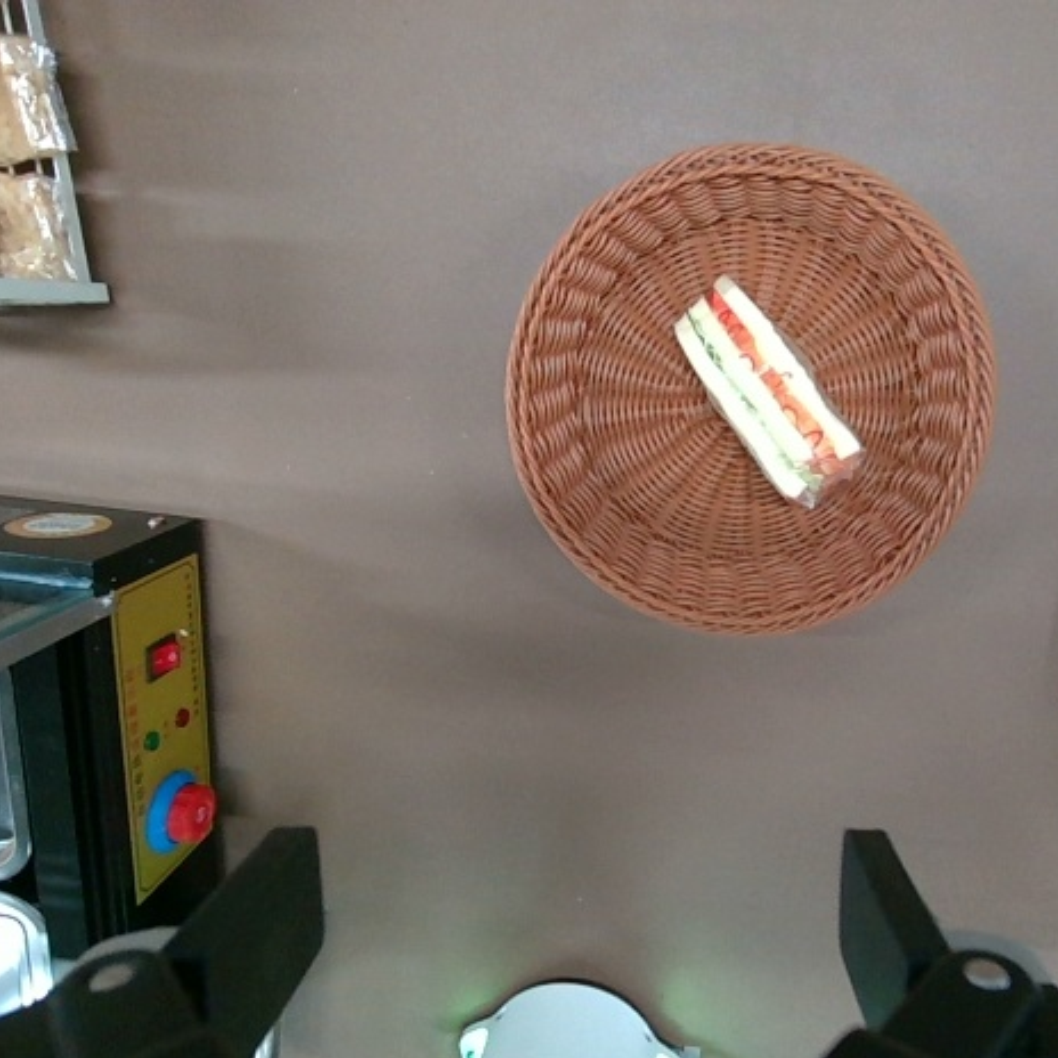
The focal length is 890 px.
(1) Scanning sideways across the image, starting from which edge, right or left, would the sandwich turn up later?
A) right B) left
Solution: B)
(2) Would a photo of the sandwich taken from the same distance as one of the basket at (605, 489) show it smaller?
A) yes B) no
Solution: A)
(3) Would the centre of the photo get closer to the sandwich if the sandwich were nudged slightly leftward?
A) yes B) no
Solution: A)
